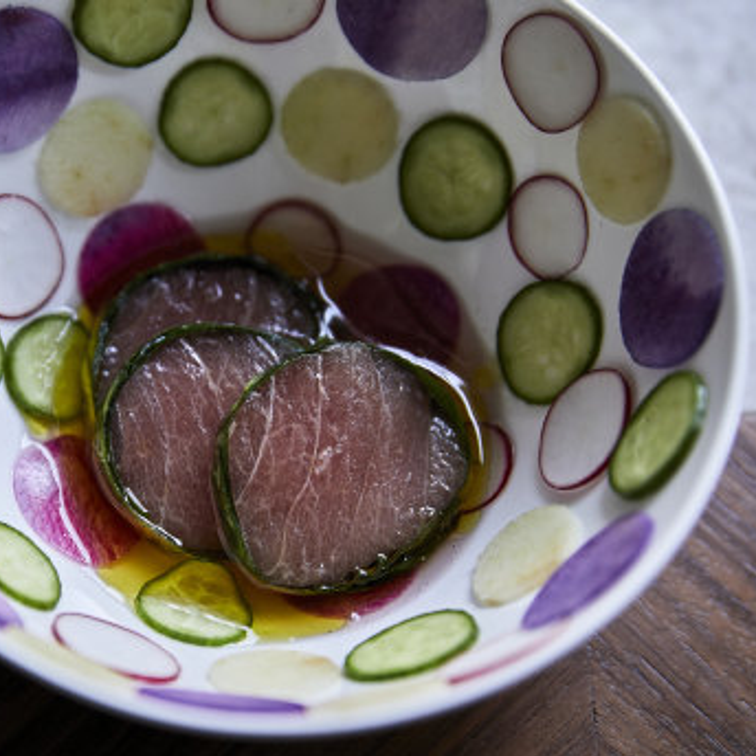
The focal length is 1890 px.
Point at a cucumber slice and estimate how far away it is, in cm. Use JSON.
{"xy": [660, 436], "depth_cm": 36.9}
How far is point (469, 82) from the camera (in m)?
0.428
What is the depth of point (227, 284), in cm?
46.1
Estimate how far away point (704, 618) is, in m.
0.413
